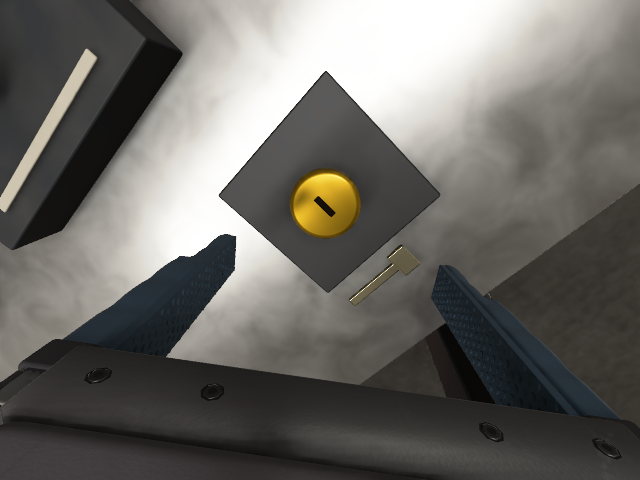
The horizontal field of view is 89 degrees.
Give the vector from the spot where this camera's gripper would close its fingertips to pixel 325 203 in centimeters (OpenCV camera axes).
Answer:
(-0.6, -4.3, 2.2)

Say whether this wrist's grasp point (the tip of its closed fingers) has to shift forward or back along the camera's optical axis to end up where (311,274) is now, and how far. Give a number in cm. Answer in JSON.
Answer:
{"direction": "forward", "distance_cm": 8.2}

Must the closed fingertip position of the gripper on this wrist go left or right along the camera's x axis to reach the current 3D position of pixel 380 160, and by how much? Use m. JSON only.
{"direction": "right", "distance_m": 0.037}

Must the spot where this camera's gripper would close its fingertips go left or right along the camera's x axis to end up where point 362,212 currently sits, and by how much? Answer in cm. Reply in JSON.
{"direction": "right", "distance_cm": 2.5}

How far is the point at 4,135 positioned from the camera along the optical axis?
222 mm

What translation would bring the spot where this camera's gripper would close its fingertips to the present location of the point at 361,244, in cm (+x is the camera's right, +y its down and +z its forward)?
(2.6, -1.4, 6.9)

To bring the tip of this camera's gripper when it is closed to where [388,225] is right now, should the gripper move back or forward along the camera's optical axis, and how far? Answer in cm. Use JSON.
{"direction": "forward", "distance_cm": 6.1}

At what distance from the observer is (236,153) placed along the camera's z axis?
0.27m

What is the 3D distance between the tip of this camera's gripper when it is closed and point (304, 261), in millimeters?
81

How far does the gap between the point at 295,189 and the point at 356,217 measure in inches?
1.90

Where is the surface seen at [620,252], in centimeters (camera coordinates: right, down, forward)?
(106.3, 4.4, 114.2)

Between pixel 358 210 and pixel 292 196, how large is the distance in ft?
0.16

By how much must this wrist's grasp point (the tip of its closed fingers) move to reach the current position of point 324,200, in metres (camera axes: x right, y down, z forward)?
(-0.007, -0.046, 0.022)

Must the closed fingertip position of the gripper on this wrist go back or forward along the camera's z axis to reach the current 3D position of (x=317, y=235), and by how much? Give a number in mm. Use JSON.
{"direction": "forward", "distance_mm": 32}

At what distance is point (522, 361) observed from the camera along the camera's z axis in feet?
0.37

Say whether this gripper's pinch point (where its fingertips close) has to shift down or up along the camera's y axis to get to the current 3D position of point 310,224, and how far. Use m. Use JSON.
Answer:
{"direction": "up", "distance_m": 0.029}

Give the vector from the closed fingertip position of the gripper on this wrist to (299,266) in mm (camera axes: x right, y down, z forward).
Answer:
(-28, 6, 80)

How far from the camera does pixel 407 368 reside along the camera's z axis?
4.529 ft

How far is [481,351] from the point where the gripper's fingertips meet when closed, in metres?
0.10

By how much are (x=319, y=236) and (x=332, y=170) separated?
0.05 metres
